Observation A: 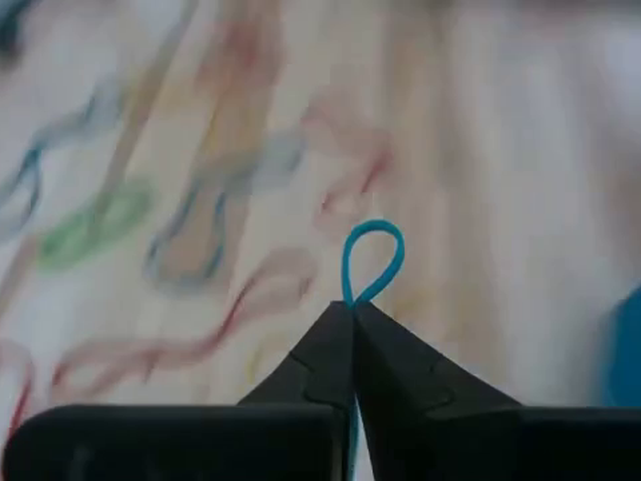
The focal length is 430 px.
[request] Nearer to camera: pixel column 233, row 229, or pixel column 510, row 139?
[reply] The nearer one is pixel column 233, row 229.
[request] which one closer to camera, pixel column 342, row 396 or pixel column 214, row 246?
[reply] Pixel column 342, row 396, it seems.
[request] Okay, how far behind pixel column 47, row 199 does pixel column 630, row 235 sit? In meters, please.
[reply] About 0.046 metres.
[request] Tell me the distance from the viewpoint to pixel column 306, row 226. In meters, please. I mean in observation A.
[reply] The camera is 0.305 metres from pixel column 306, row 226.
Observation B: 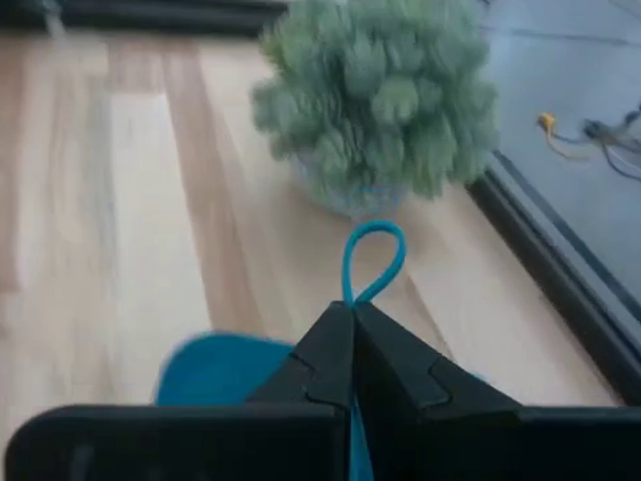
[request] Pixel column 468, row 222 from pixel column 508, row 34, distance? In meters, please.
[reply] That's roughly 3.650 metres.
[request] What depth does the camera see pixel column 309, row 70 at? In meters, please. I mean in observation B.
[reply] That's 0.210 metres.
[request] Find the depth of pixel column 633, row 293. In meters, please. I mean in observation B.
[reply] Estimated at 1.734 metres.
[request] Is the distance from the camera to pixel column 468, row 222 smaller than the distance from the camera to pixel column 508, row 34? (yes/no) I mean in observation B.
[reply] Yes
